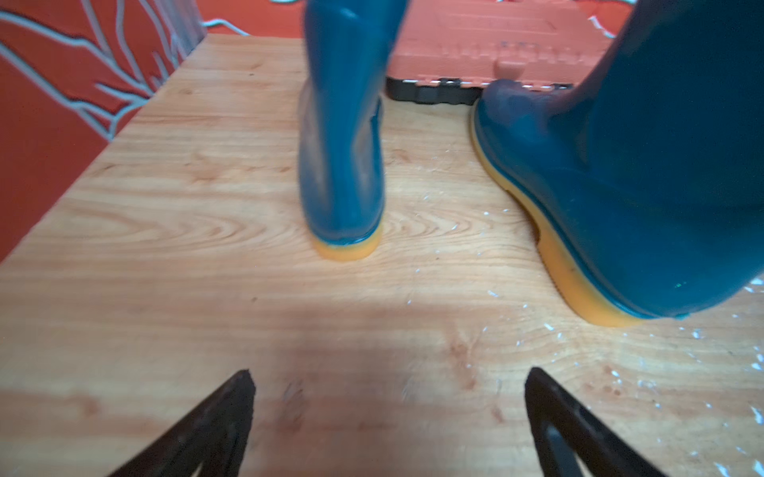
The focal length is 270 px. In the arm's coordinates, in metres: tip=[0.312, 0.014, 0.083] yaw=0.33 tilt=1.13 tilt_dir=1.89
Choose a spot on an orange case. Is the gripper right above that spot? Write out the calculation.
Orange case: pixel (496, 44)
Going straight down, the gripper lands at: (383, 408)
Gap right in the image ≈ 0.120 m
Gap up in the image ≈ 0.307 m
Image right, in the arm's axes = (cos(yaw), sin(yaw)) = (cos(0.33), sin(0.33)) = (0.946, 0.324)
Image up, in the arm's axes = (-sin(yaw), cos(yaw)) = (-0.324, 0.946)
Move = gap right * image right + gap up * image up = 0.120 * (0.946, 0.324) + 0.307 * (-0.324, 0.946) = (0.014, 0.329) m
New position = tip + move = (0.312, 0.014) + (0.014, 0.329) = (0.326, 0.343) m
Length of the move = sqrt(0.014^2 + 0.329^2) = 0.329 m
Lined up (within 0.02 m)? 0.329 >= 0.02, so no
